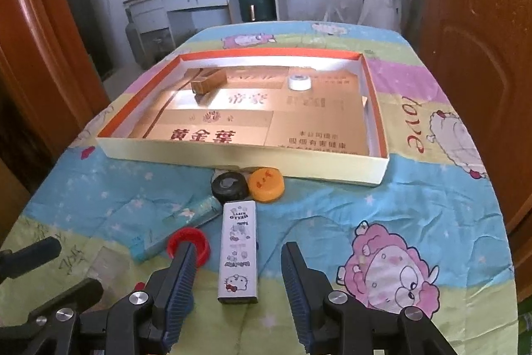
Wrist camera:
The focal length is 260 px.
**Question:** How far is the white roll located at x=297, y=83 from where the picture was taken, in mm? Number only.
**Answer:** 298

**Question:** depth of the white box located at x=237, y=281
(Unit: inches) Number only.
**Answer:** 6.2

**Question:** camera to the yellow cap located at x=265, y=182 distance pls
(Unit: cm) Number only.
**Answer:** 20.7

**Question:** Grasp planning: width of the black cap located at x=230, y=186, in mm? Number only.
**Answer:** 29

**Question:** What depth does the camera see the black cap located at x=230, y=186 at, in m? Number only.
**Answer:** 0.209

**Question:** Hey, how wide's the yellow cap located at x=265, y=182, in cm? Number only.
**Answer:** 2.9

